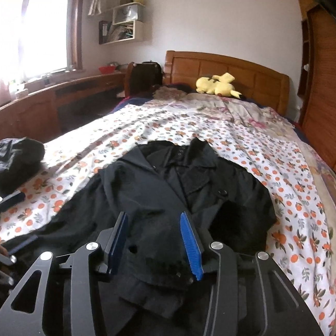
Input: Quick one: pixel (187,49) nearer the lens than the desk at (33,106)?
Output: Nope
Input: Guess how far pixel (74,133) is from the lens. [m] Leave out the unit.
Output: 0.693
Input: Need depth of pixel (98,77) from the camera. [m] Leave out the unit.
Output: 1.342
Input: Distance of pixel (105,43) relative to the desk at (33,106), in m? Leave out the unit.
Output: 1.419
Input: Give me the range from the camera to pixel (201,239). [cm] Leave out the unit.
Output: 8.5
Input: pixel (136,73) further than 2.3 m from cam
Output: Nope
